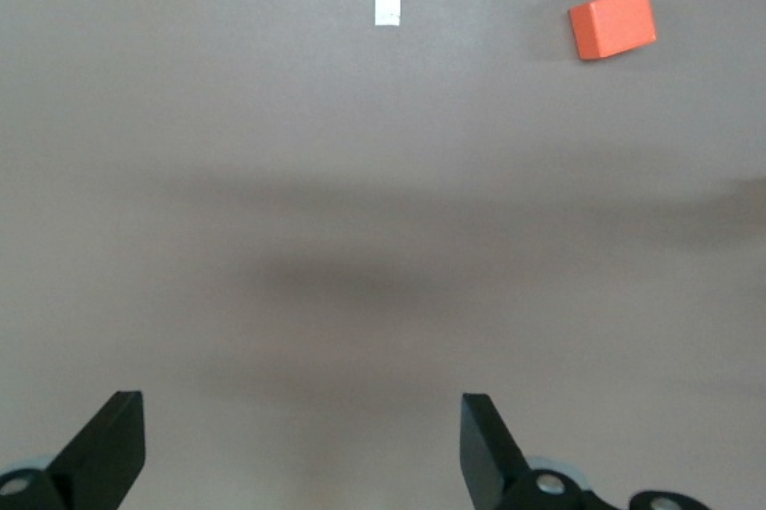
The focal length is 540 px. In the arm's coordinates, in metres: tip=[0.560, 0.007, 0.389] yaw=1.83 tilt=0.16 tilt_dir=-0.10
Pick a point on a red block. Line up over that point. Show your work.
Red block: at (616, 22)
Spot straight below the gripper: (350, 169)
Gap right in the image ~ 0.234 m
Gap up in the image ~ 0.136 m
Image right, in the arm's axes = (cos(yaw), sin(yaw)) = (cos(1.83), sin(1.83)) = (-0.256, 0.967)
Image up, in the arm's axes = (-sin(yaw), cos(yaw)) = (-0.967, -0.256)
Move = gap right * image right + gap up * image up = 0.234 * (-0.256, 0.967) + 0.136 * (-0.967, -0.256) = (-0.191, 0.191) m
Goal = tip + move = (0.560, 0.007) + (-0.191, 0.191) = (0.369, 0.198) m
Length of the move = sqrt((-0.191)**2 + 0.191**2) = 0.270 m
Lined up to begin with (within 0.02 m)? 0.270 >= 0.02, so no
